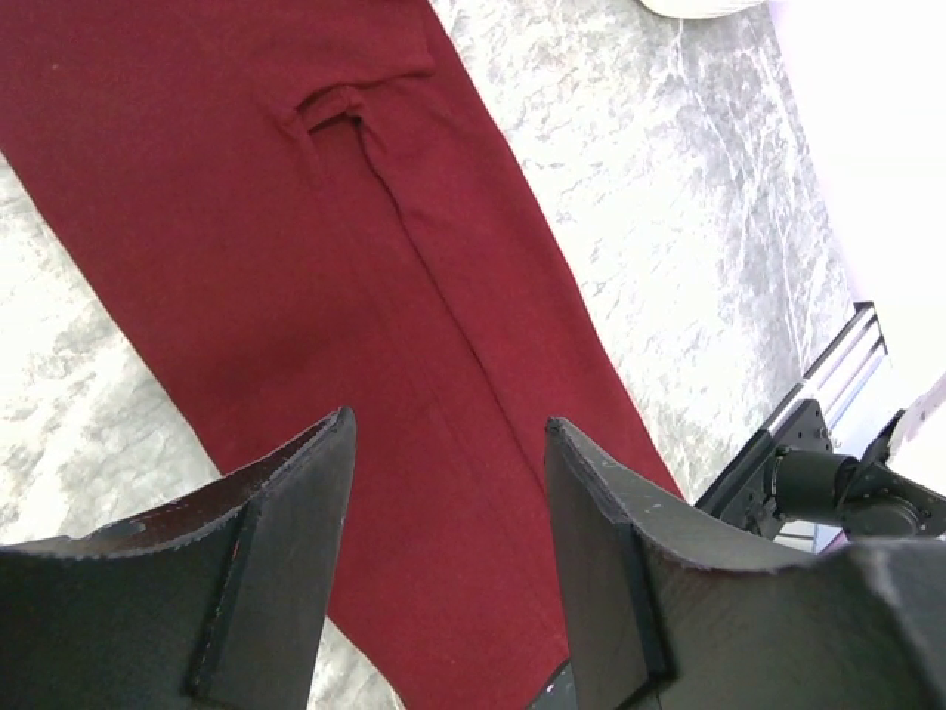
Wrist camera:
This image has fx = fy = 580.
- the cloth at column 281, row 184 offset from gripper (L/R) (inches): left by 3.6
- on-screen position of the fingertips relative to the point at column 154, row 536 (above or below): above
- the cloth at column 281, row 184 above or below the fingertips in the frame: above
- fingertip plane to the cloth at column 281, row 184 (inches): 6.5
